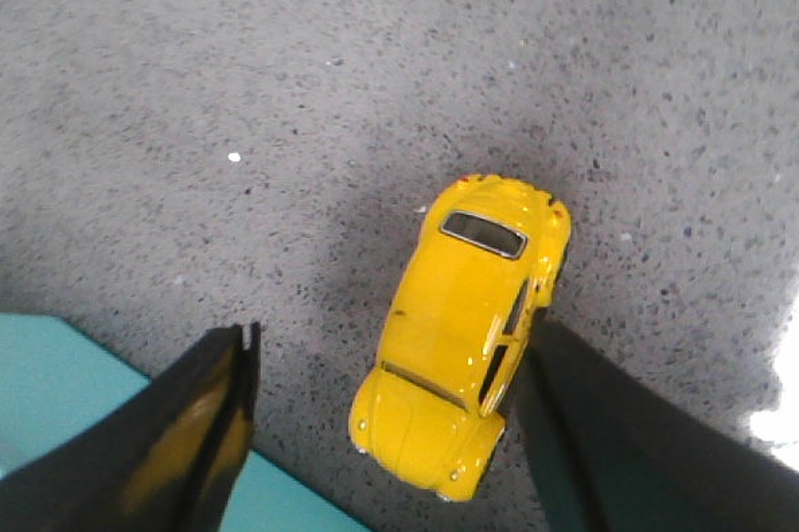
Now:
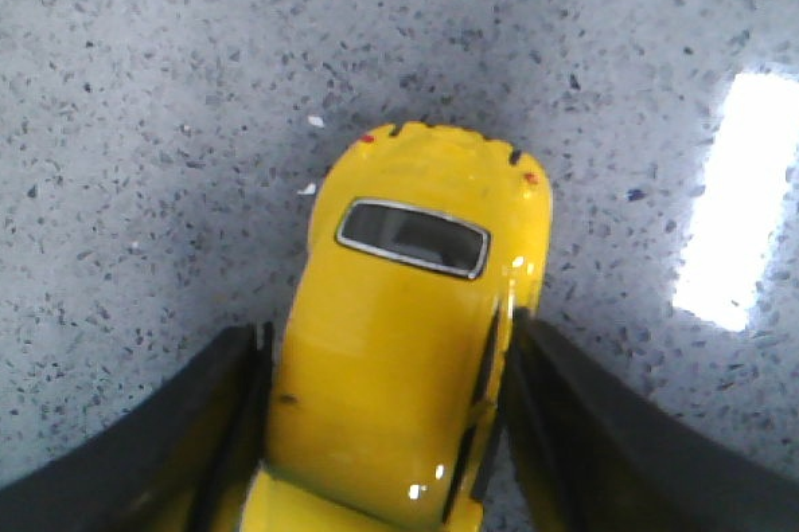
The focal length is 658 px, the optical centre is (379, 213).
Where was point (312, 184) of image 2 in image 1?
[424, 206]
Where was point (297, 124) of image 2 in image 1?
[421, 168]
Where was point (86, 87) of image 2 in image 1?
[294, 131]
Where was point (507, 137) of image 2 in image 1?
[550, 191]
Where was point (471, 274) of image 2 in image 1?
[513, 257]
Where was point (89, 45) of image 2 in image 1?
[301, 106]
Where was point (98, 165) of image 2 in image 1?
[293, 179]
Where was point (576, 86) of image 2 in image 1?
[596, 166]
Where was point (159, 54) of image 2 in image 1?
[343, 117]
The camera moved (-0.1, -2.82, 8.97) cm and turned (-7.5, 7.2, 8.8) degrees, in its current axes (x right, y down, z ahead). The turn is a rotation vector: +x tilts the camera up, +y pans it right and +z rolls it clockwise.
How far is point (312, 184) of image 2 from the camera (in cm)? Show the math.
Match in image 1: (424, 206)
Lens distortion: small
Without the rotation = (424, 206) rotated by (7.5, -7.2, -8.8) degrees = (333, 119)
Disparity in y = 119 - 184 = -65 px
Pixels from centre = 119 - 213 = -94 px
Depth = (focal length * move down - pixels from centre * move ahead) / disparity = (658 * (-2.82) - (-94) * 8.97) / (-65) = (-1855.56 - (-843.18)) / (-65) = -1012.38 / (-65) = 15.6 cm
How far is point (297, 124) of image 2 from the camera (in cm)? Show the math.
Match in image 1: (421, 168)
Lens distortion: small
Without the rotation = (421, 168) rotated by (7.5, -7.2, -8.8) degrees = (324, 81)
Disparity in y = 81 - 124 = -43 px
Pixels from centre = 81 - 213 = -132 px
Depth = (focal length * move down - pixels from centre * move ahead) / disparity = (658 * (-2.82) - (-132) * 8.97) / (-43) = (-1855.56 - (-1184.04)) / (-43) = -671.52 / (-43) = 15.6 cm
